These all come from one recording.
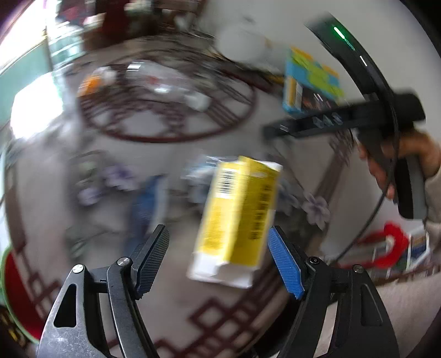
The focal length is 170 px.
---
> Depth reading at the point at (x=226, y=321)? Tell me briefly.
Somewhere near 156 millimetres.
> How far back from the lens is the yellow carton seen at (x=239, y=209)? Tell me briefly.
155 millimetres, roughly.
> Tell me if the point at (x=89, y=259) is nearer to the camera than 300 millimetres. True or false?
true
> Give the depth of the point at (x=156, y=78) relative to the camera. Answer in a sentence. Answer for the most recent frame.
That's 245 millimetres.
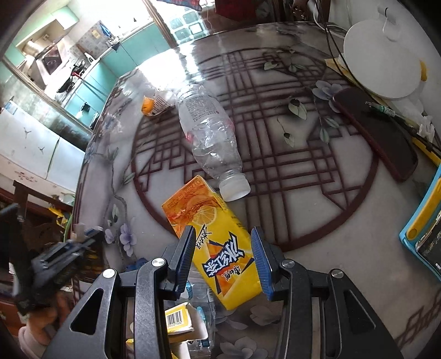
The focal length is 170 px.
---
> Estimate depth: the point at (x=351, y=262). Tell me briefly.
Around 132 millimetres.
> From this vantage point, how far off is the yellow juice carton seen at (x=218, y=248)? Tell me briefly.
Estimated at 149 millimetres.
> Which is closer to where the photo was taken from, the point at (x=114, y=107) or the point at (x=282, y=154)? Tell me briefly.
The point at (x=282, y=154), by the look of it.
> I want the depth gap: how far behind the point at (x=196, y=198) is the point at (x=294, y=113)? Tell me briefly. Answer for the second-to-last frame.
130 millimetres farther.
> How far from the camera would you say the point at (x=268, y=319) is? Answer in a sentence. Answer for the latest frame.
It's 140 millimetres away.
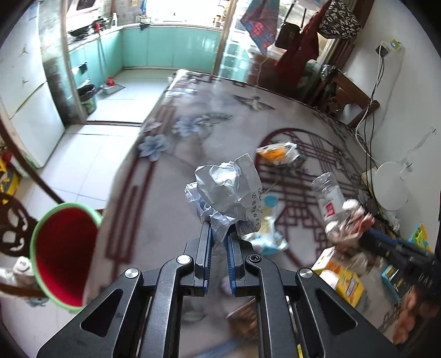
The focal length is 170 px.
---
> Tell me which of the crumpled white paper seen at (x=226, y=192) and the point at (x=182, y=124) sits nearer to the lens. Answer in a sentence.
That's the crumpled white paper seen at (x=226, y=192).
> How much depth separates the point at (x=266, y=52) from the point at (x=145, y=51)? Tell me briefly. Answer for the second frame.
Something like 1411 millimetres.
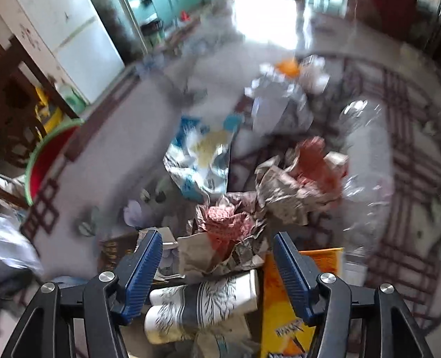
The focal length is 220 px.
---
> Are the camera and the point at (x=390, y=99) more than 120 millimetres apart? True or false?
true
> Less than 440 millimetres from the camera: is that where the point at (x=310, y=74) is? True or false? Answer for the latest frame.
true
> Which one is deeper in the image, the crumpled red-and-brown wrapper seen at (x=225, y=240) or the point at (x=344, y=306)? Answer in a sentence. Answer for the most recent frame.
The crumpled red-and-brown wrapper seen at (x=225, y=240) sits farther back.
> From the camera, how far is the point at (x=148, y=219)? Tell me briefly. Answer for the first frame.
194 millimetres.
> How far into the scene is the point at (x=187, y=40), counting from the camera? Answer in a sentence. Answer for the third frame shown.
Its depth is about 1683 millimetres.
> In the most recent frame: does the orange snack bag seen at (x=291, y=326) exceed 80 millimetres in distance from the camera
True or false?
true
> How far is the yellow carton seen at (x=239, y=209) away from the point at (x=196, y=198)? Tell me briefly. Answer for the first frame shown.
About 85 millimetres apart.
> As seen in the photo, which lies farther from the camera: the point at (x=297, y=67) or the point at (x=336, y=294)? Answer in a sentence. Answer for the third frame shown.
I'd go with the point at (x=297, y=67).
